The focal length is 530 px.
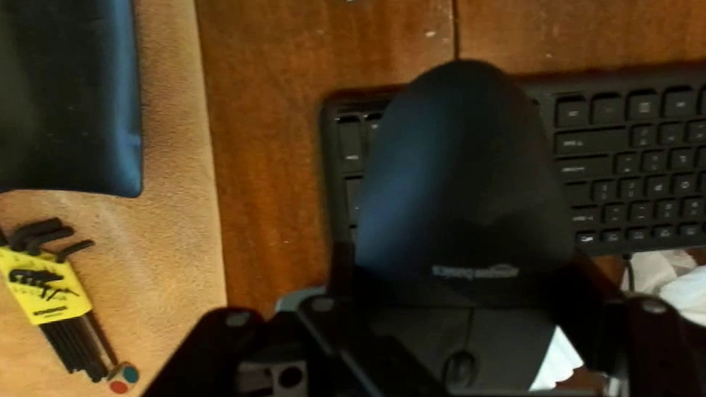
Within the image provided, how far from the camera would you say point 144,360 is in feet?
1.502

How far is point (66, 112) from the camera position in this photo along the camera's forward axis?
1.094 ft

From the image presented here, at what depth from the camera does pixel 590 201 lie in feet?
1.262

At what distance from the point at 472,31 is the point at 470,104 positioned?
0.235 m

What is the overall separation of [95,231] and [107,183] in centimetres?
7.6

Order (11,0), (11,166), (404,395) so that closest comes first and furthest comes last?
1. (404,395)
2. (11,0)
3. (11,166)

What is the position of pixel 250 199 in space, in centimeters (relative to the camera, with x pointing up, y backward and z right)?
(-0.1, -40.0, -7.7)

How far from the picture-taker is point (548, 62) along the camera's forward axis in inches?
14.20

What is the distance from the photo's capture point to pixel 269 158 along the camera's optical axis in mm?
387

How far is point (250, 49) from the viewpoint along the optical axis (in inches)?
13.92

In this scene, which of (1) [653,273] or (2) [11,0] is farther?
(1) [653,273]

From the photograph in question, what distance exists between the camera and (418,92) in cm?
14.4

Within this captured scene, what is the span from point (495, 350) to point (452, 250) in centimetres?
3.7

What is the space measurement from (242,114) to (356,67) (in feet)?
0.280

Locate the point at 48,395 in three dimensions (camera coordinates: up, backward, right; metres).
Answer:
(-0.179, -0.475, -0.275)

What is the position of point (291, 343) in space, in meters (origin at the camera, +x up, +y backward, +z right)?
(-0.032, -0.115, -0.013)

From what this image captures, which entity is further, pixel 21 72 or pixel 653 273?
pixel 653 273

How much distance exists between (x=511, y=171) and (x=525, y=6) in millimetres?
251

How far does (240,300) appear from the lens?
0.440m

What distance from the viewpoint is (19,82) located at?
0.330 m

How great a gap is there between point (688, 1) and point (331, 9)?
22.8 cm

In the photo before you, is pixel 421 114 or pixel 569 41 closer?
pixel 421 114

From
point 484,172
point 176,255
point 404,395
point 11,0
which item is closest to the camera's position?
point 404,395
